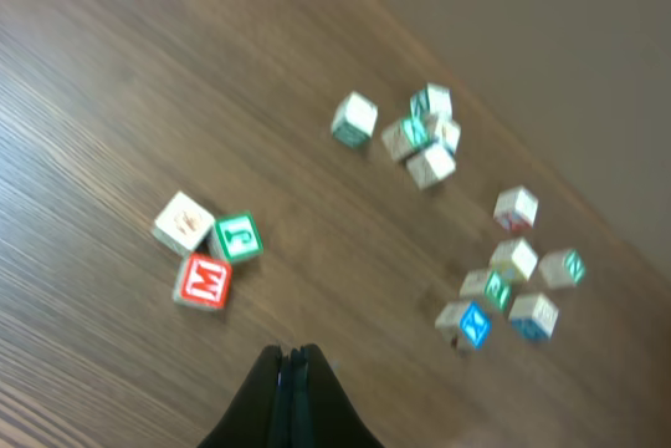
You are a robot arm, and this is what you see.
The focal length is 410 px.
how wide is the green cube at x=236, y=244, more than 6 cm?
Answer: no
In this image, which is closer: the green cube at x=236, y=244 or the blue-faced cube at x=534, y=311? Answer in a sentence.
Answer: Of the green cube at x=236, y=244 and the blue-faced cube at x=534, y=311, the one in front from the camera's view is the green cube.
